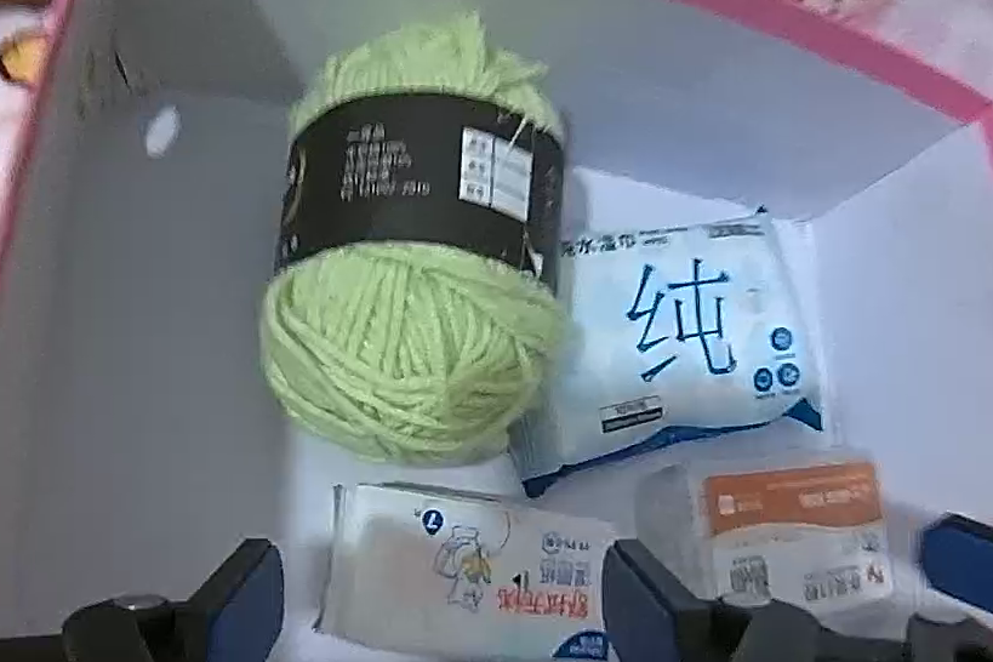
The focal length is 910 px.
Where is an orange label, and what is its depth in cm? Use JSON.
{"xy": [788, 535], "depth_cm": 26.2}
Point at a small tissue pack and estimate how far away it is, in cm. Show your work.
Position in the image: (473, 583)
Endpoints: (459, 660), (478, 494)
Span in the image = sqrt((478 - 459)^2 + (660 - 494)^2) = 167 px
Real span: about 4.5 cm
Depth = focal length * real span / span in the image = 910 * 4.5 / 167 = 24.5 cm
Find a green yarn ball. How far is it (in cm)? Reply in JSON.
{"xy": [412, 280], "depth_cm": 20.2}
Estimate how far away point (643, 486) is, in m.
0.274
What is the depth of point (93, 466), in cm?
22.7
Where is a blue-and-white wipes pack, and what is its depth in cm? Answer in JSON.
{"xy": [679, 353], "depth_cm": 28.1}
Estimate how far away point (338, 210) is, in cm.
21.1
